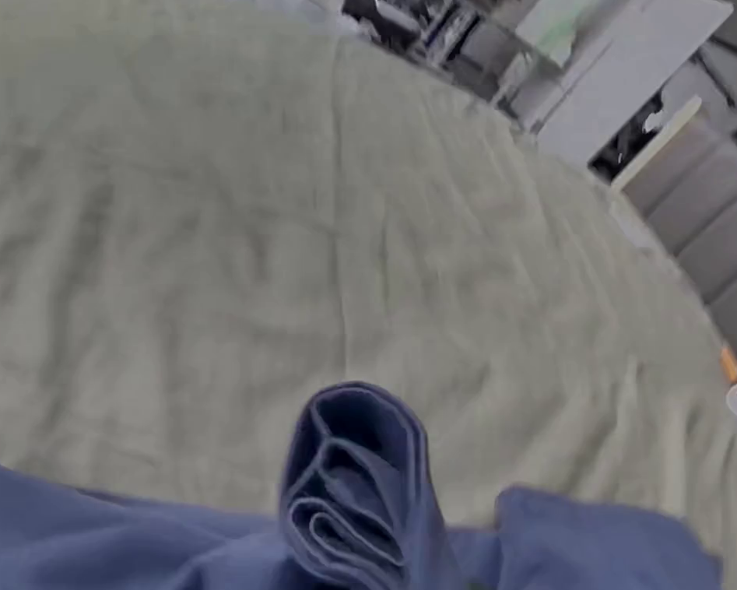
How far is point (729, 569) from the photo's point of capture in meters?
0.256

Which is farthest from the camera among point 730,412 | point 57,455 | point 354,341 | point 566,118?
point 566,118

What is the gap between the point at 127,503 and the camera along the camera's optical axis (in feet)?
0.413

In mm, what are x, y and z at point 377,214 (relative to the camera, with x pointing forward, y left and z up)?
(341, -7, 62)

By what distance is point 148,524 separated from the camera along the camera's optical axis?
11.7cm

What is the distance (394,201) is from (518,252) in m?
0.147

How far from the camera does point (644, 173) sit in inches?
41.77

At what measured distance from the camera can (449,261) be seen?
34.5cm

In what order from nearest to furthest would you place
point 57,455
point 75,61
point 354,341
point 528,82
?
point 57,455, point 354,341, point 75,61, point 528,82

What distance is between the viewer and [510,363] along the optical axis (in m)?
0.291

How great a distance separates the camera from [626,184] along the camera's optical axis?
1.116 m

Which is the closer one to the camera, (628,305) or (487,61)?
(628,305)

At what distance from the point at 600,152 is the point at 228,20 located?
8.748ft

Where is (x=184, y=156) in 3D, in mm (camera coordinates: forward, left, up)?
(280, 123, 97)

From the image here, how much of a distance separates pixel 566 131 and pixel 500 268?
3.166 metres

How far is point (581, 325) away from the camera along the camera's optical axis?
39.5 cm

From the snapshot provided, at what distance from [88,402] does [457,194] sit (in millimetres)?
395

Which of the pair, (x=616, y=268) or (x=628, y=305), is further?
(x=616, y=268)

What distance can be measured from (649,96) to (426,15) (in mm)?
2323

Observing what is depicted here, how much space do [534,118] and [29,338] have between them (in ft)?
13.122

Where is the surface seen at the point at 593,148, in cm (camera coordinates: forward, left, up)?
(262.1, -144.2, 103.1)

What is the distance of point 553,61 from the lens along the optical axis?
128.63 inches

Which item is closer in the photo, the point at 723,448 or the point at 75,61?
the point at 75,61
